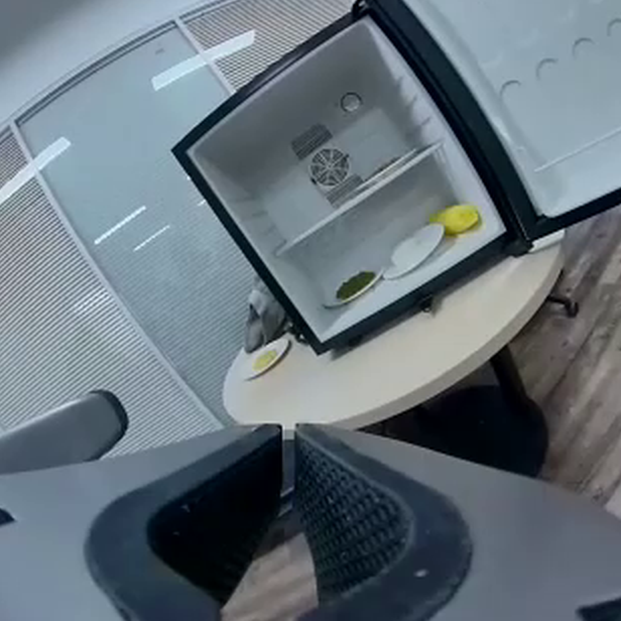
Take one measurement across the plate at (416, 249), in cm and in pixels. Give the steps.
Physical size ≈ 14.1 cm
Edge pixels: (385, 272), (445, 228)
Size in pixels = √((445 − 385)² + (272 − 228)²) = 74 px
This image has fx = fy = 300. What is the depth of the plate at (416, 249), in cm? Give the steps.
Depth = focal length × physical size / size in pixels = 300 × 14.1 / 74 = 57.2 cm
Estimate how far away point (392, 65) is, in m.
0.418
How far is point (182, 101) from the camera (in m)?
1.490
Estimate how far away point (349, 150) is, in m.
0.632
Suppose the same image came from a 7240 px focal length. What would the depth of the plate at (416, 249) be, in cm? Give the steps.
Depth = focal length × physical size / size in pixels = 7240 × 14.1 / 74 = 1379.5 cm
